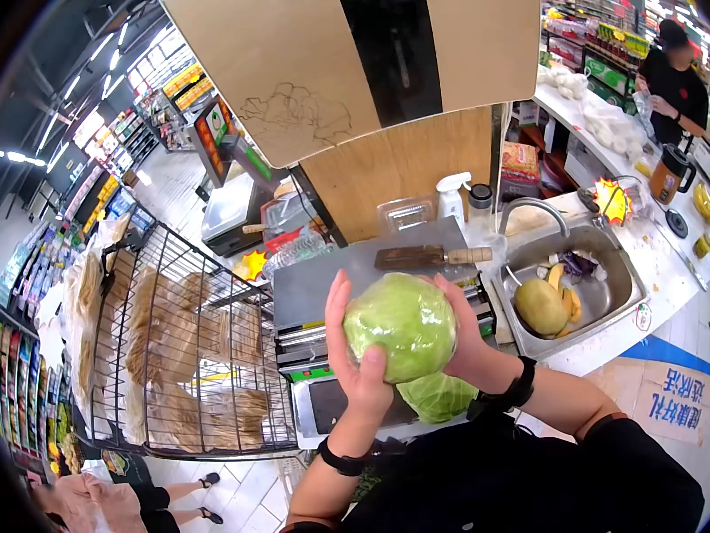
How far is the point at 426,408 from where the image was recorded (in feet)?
1.294

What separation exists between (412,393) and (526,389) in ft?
0.641

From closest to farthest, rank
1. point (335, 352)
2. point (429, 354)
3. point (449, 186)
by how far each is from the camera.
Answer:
point (429, 354)
point (335, 352)
point (449, 186)

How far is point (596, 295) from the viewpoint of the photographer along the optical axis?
714 millimetres

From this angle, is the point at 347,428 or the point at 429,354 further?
the point at 347,428

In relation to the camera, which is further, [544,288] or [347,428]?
[544,288]

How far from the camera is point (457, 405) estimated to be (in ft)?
1.270

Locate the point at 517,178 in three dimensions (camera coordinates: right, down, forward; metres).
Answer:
(0.917, -0.506, 1.297)

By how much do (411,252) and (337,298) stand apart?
37.8cm

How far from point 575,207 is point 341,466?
106.6cm

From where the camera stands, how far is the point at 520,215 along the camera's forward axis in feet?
2.606

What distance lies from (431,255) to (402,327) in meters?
0.388

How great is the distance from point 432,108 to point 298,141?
0.708 feet

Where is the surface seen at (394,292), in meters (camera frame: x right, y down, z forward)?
(0.038, 0.025, 0.259)

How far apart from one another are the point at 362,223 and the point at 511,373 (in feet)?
1.987

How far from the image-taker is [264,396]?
846mm

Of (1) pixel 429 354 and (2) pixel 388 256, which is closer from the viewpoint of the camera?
(1) pixel 429 354

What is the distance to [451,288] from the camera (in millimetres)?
274

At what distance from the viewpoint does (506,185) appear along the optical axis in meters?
1.375

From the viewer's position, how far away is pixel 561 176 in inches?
56.77

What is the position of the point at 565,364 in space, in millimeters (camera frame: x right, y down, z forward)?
(556, 263, 530)

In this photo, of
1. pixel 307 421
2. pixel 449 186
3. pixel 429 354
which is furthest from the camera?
pixel 449 186

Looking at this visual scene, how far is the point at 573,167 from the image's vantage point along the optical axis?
1144 mm
